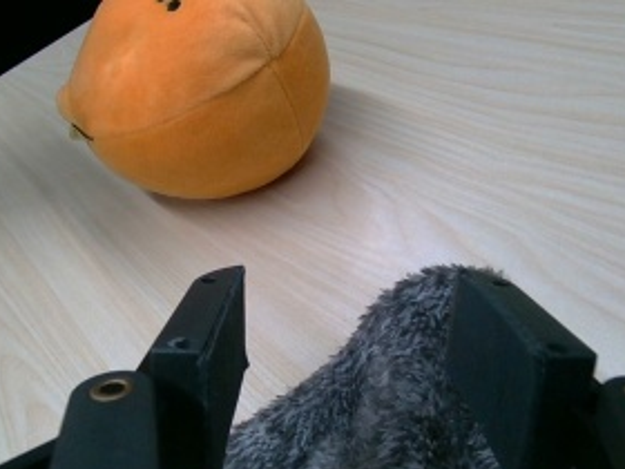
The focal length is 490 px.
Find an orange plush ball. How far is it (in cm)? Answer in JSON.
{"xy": [195, 92], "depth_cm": 20.3}
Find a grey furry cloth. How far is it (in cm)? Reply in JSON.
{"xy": [362, 458], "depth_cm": 11.7}
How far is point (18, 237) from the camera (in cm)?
31.1
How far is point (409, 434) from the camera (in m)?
0.114
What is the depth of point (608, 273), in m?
0.181
